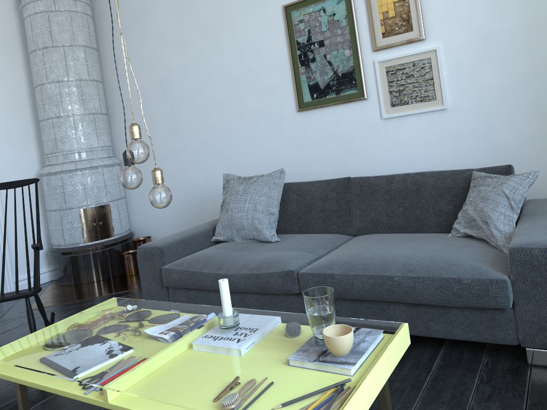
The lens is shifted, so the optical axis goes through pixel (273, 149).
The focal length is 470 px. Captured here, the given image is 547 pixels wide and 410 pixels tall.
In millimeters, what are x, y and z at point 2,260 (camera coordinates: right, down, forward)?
(-1727, 711, 3002)

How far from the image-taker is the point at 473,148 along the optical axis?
2.96 metres

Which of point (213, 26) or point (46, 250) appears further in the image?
point (46, 250)

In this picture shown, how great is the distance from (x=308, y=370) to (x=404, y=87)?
8.90m

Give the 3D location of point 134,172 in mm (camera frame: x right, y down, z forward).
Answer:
(-457, 78, 1550)

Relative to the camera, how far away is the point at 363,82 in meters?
3.28

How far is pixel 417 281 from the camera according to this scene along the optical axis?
2.02 meters

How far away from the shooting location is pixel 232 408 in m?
9.56

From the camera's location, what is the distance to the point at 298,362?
10371 mm

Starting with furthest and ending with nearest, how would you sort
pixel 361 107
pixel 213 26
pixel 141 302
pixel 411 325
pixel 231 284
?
pixel 141 302
pixel 213 26
pixel 361 107
pixel 231 284
pixel 411 325

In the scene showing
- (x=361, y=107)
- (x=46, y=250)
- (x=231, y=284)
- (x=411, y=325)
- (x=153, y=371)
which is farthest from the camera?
(x=153, y=371)

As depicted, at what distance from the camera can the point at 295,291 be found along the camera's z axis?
236cm

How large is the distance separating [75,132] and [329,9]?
98.3 inches

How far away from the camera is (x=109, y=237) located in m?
4.30

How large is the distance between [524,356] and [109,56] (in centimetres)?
420

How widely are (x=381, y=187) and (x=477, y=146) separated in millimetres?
666

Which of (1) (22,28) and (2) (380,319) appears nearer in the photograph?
(2) (380,319)

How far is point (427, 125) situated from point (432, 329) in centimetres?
146

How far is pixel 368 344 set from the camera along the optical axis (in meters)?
10.7

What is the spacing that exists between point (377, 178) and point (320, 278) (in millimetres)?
909

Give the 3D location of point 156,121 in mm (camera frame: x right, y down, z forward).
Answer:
(-1091, -257, 4398)

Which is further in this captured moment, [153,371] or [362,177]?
[153,371]

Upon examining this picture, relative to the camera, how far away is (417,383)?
1.85 m
